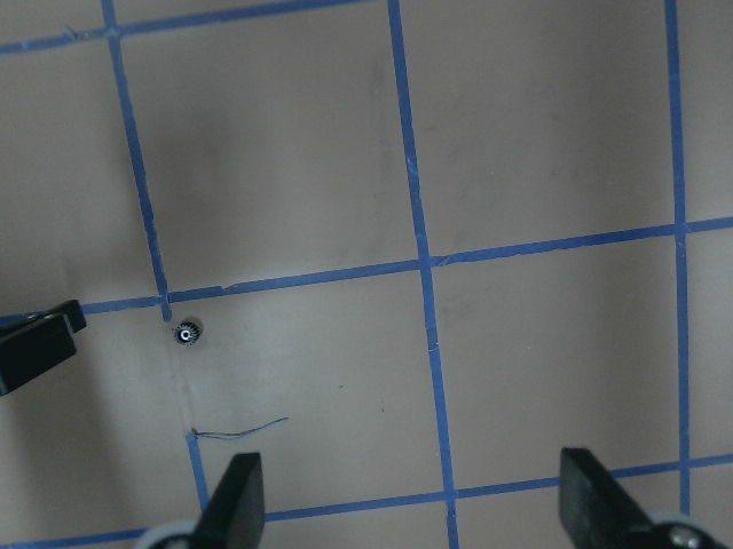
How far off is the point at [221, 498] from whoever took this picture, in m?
about 0.121 m
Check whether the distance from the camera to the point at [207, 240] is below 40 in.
yes
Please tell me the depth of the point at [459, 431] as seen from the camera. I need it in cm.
about 52.7 cm
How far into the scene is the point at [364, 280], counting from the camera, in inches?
about 19.6 in
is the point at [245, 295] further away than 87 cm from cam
no
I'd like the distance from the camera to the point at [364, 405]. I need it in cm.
about 52.0 cm
